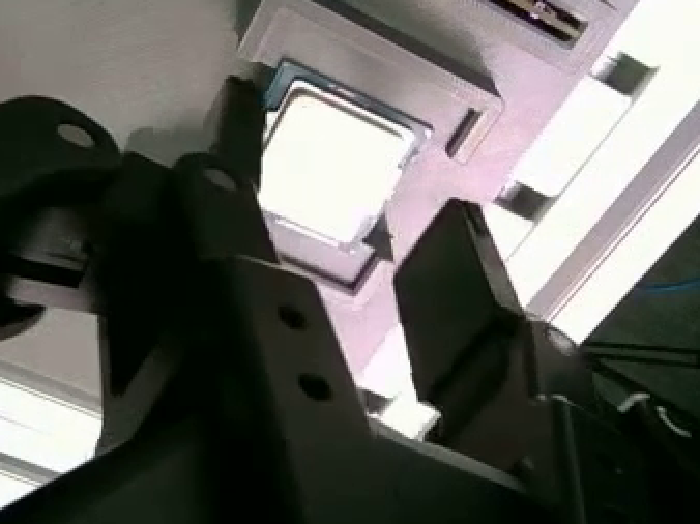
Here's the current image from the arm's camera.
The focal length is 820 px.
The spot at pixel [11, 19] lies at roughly 175 mm from the camera.
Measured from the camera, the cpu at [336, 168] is 186 mm away.
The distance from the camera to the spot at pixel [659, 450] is 109 mm.
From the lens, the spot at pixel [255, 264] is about 95 mm away.
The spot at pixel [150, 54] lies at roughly 181 mm from the camera.
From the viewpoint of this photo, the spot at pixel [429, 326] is 145 mm away.
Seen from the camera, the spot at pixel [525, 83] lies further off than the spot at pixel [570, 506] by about 106 mm.
